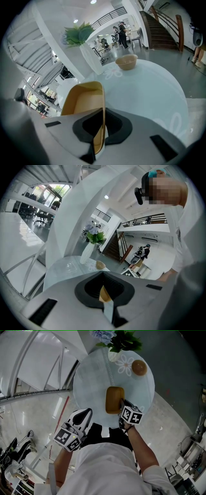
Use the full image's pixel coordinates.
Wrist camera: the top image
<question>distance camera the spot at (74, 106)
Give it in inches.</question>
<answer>About 5.7 inches.</answer>
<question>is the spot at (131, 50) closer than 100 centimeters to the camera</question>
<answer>no</answer>
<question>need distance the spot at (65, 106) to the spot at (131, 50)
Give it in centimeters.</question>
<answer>Looks like 254.8 centimeters.</answer>
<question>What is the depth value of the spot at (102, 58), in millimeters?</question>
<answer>I'd estimate 2233 millimeters.</answer>
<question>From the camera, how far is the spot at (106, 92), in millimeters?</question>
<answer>204 millimeters from the camera.</answer>
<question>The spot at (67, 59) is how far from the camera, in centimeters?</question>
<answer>Close to 32.0 centimeters.</answer>
